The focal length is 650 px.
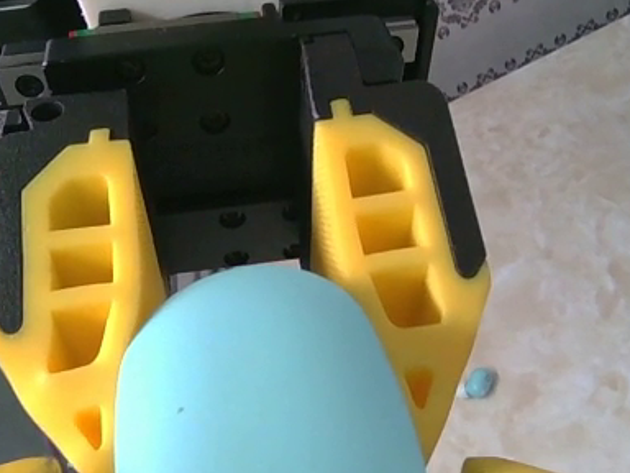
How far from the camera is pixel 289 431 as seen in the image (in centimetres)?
8.1

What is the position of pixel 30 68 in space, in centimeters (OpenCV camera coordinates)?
(-5.9, -3.5, 13.0)

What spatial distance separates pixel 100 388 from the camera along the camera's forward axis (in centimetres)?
9.8

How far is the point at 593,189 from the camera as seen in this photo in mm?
559

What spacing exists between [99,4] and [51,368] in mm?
81

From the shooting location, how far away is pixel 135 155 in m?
0.132

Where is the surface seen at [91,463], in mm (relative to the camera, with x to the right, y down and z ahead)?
(-34, 35, 95)

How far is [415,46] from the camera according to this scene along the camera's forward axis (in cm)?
14.9

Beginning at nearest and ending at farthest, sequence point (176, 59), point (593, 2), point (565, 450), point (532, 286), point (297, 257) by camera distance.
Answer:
point (176, 59) < point (297, 257) < point (565, 450) < point (532, 286) < point (593, 2)

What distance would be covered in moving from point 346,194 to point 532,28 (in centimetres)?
71.7

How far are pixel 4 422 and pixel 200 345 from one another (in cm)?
68.4

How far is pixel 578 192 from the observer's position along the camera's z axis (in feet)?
1.842

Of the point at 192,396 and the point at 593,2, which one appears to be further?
the point at 593,2

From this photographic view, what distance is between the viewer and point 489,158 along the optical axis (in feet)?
2.076

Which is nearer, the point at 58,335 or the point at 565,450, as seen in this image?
the point at 58,335

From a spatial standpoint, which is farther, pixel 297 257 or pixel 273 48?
pixel 297 257

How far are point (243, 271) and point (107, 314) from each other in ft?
0.082

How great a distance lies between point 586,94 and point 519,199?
0.139 metres

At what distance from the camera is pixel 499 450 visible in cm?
44.3

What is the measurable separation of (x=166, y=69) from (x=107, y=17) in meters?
0.022

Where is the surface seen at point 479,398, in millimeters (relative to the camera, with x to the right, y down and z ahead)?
(118, 116, 473)

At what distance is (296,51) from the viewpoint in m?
0.134

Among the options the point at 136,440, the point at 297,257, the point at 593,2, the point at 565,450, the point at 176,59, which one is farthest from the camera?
the point at 593,2
